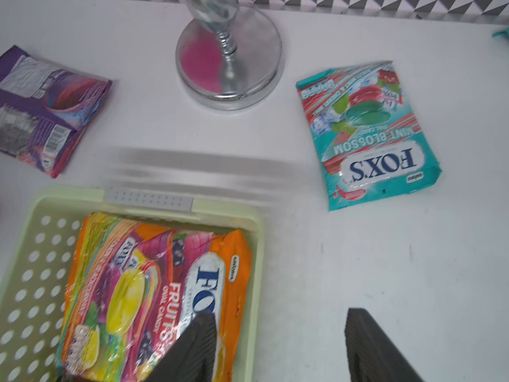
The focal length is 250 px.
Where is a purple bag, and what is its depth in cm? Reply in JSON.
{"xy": [35, 105], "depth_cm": 32.4}
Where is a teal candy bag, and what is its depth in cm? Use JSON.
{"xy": [377, 159], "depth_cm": 28.4}
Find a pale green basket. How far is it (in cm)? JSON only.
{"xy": [15, 357], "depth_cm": 21.4}
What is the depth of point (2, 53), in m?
0.36
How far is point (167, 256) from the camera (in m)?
0.24
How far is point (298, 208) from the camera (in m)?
0.29
